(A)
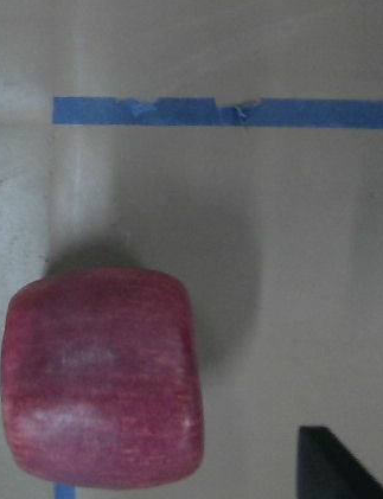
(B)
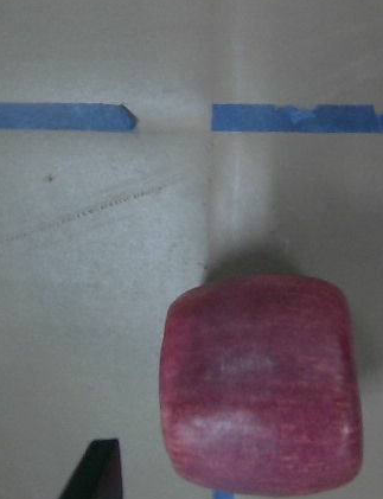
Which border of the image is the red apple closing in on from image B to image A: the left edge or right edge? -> left edge
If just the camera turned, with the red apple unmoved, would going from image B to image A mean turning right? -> yes
